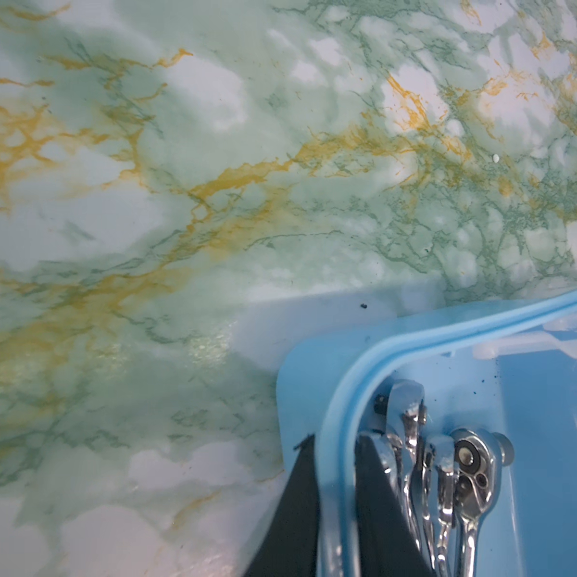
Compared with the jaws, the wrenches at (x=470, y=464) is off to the right.
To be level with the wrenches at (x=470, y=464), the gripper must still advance 0.038 metres.
